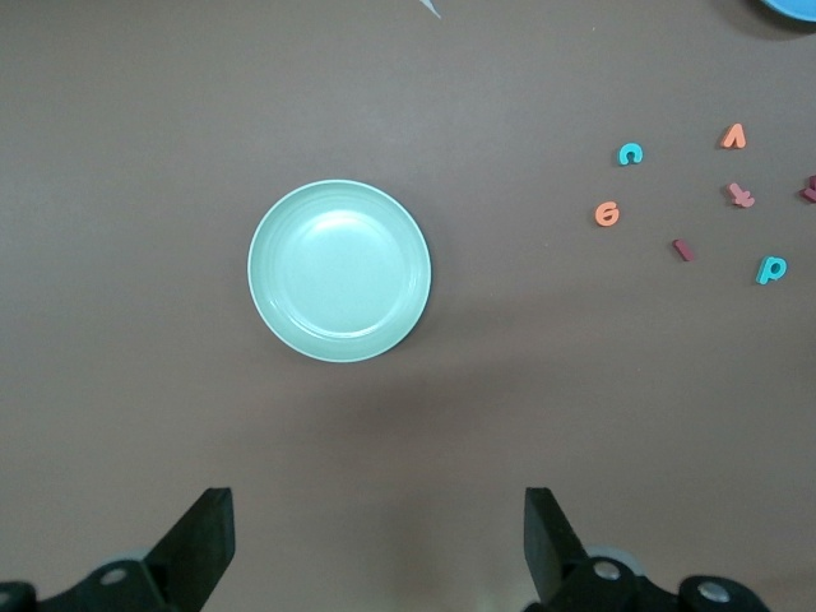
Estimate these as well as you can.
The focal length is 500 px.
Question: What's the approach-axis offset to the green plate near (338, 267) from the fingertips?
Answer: The green plate near (338, 267): 39.3 centimeters.

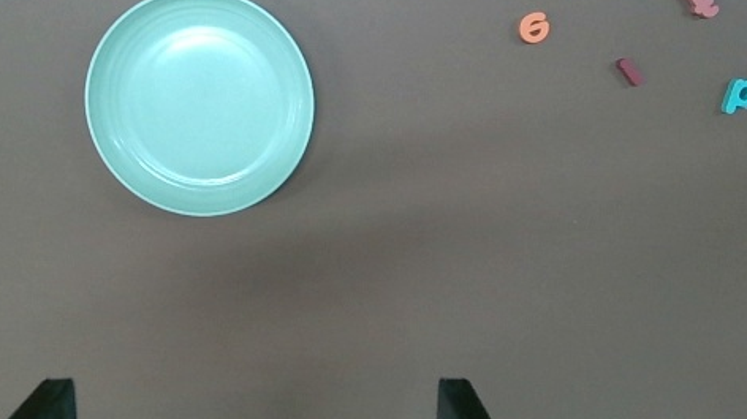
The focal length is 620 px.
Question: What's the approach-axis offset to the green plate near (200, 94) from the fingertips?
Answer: The green plate near (200, 94): 38.9 centimeters.

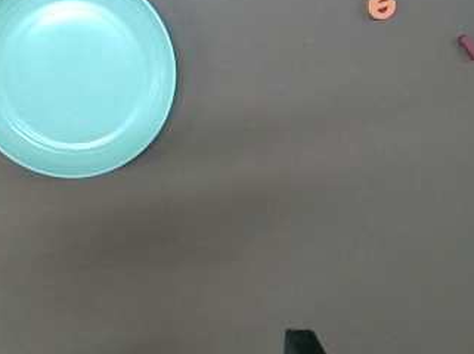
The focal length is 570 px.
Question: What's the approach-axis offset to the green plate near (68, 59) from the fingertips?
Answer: The green plate near (68, 59): 38.8 centimeters.

